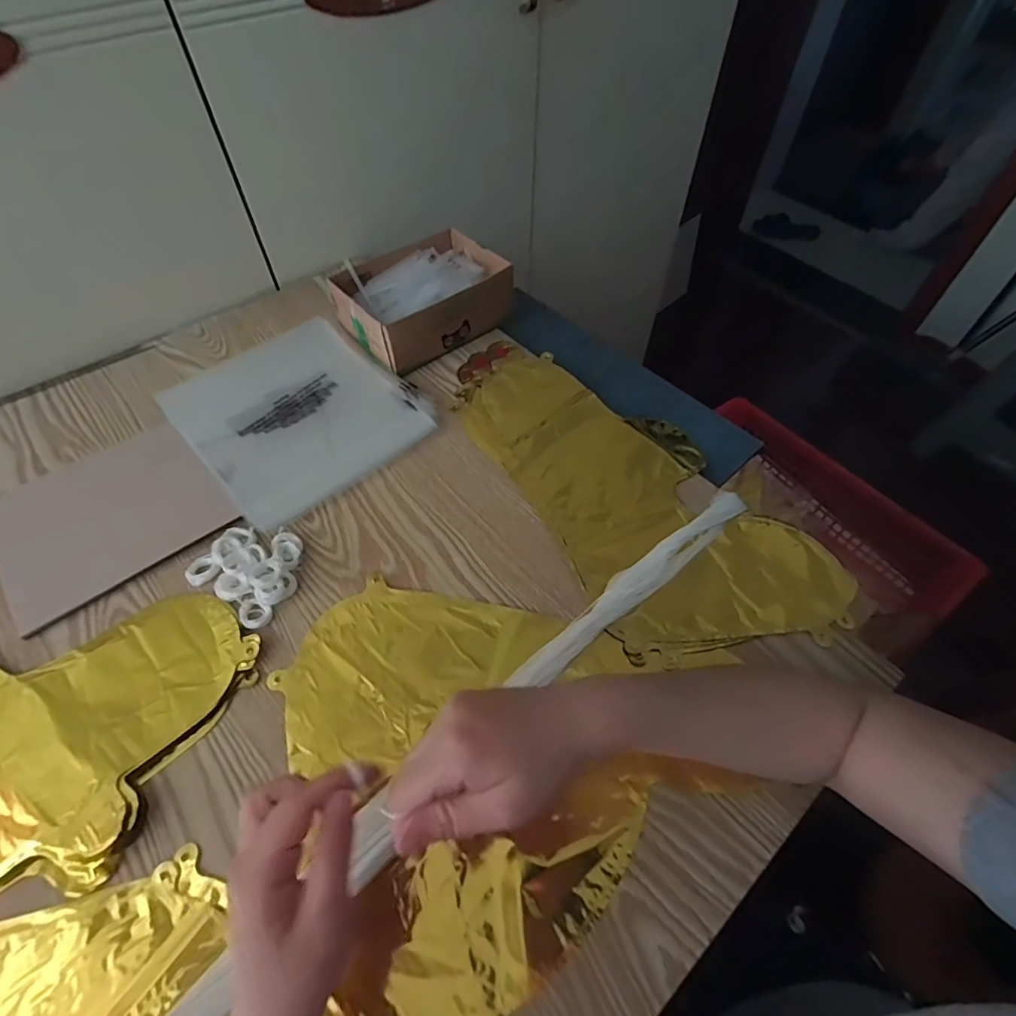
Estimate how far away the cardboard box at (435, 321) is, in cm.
62.9
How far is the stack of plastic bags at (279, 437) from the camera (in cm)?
56.3
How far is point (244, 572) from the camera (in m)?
0.45
